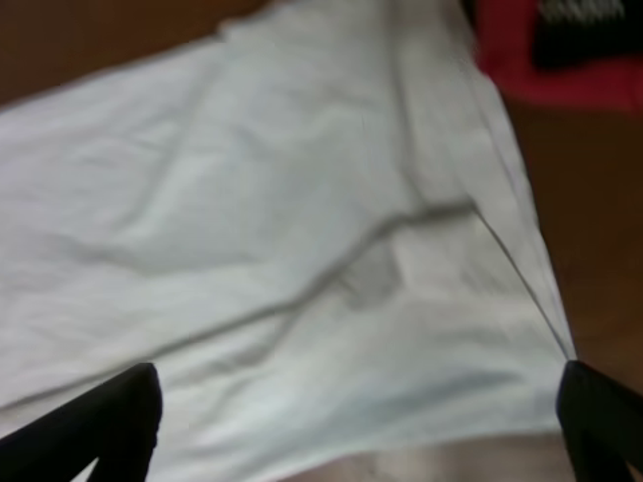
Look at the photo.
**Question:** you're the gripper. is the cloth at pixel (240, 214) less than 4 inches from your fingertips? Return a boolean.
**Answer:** false

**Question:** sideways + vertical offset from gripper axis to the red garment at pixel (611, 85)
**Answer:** right by 5.6 inches / up by 2.0 inches

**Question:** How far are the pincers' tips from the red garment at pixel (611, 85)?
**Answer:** 9.3 inches

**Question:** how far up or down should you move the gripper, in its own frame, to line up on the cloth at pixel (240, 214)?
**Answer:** down by 1.5 inches

